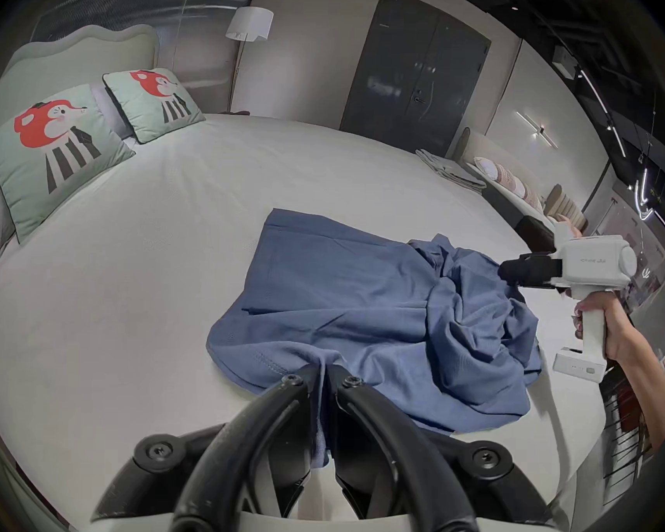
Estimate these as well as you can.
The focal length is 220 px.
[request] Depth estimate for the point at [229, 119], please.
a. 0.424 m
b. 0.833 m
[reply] b.
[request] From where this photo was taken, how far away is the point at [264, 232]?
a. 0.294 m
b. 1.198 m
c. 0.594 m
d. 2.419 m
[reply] a.
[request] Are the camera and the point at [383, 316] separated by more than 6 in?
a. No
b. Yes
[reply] b.
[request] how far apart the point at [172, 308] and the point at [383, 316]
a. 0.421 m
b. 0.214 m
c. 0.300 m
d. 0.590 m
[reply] b.
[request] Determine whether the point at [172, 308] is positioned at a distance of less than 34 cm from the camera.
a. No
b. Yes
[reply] b.
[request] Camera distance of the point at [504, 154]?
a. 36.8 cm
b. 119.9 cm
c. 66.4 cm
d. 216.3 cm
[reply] d.
